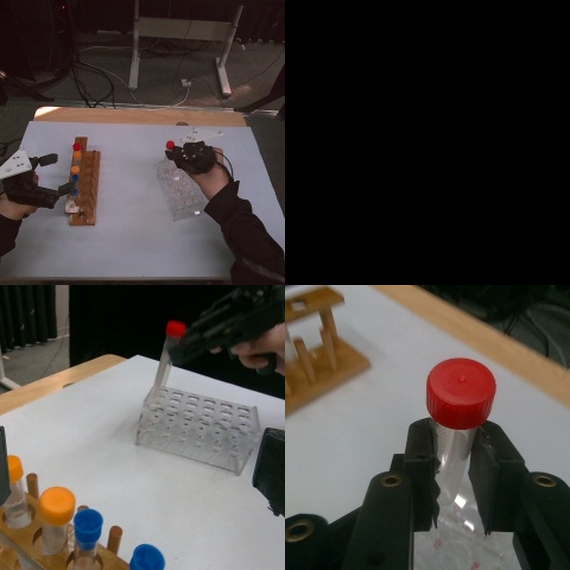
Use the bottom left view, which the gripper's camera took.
Can you see whether the wooden rack seen at column 28, row 546 or point column 129, row 554 is farther from the camera? Answer: Point column 129, row 554
I need to know: is point column 81, row 385 over 73 cm from the camera? (Y/N) Answer: N
Does point column 52, row 385 lie farther from the camera than point column 79, row 340? (Y/N) Answer: N
Does point column 264, row 303 fall at a range of less than 50 cm from the camera? (Y/N) Answer: Y
What is the depth value of point column 269, row 343? Measure in cm. Answer: 31.6 cm
Could you tell me how far apart the wooden rack seen at column 28, row 546 and point column 81, row 385 really are? Measure in cm. Answer: 42.5 cm
Depth reading at point column 129, row 406? Measure in cm. Answer: 49.5 cm
